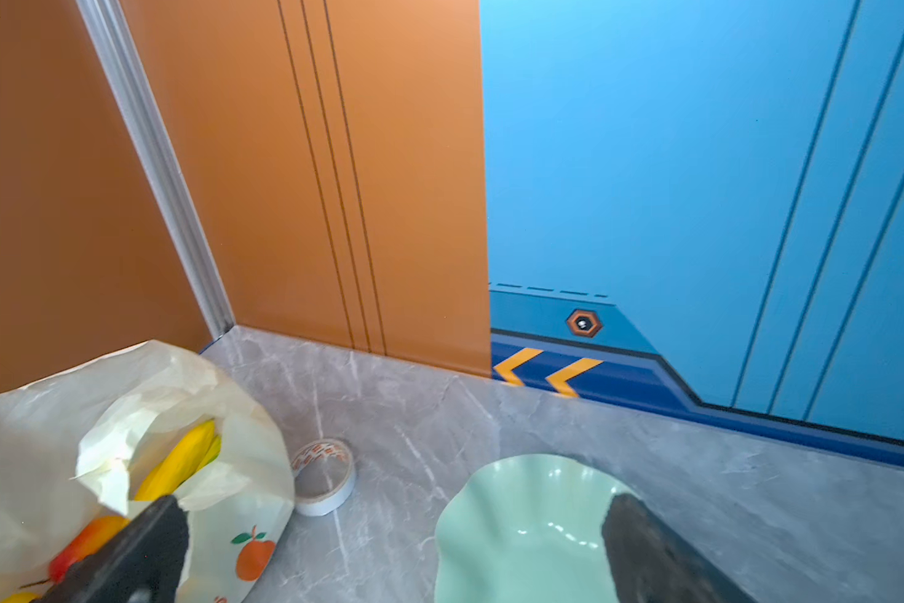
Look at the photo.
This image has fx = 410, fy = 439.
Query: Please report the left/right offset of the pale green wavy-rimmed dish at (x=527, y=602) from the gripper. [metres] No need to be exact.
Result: 0.13 m to the right
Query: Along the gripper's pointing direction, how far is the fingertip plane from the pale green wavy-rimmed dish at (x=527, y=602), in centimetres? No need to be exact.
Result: 17 cm
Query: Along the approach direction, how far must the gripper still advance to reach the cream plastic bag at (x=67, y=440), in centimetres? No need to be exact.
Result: 21 cm
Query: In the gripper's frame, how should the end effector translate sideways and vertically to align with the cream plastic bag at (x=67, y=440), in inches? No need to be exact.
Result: 12 in to the left, 8 in down
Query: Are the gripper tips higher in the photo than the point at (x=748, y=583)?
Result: yes
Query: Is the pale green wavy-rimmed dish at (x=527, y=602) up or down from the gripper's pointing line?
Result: down
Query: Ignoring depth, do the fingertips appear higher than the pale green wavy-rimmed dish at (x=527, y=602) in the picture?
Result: yes
